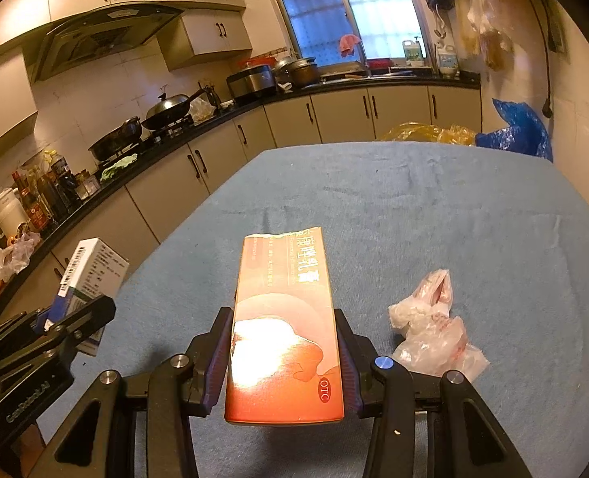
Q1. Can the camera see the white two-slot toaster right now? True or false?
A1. False.

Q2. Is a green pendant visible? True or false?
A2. False.

